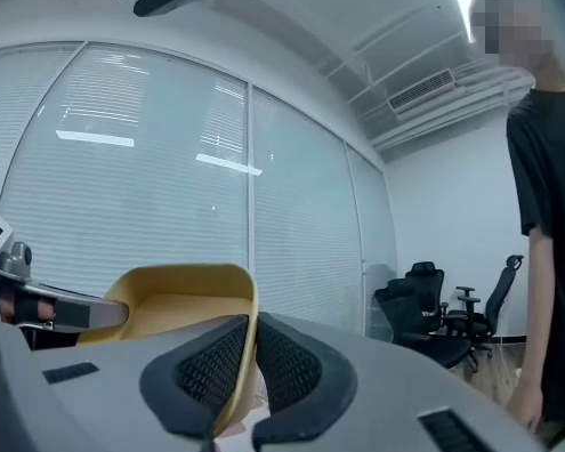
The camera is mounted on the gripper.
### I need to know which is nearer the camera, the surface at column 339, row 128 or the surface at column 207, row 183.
Looks like the surface at column 207, row 183.

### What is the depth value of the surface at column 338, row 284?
It's about 1.14m away.

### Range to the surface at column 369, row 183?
Maybe 1.84m.

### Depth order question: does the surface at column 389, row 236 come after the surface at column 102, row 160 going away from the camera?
yep

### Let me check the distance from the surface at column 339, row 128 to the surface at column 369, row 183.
I get 0.68m.

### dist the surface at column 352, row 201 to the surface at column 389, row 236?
Straight line: 0.96m.

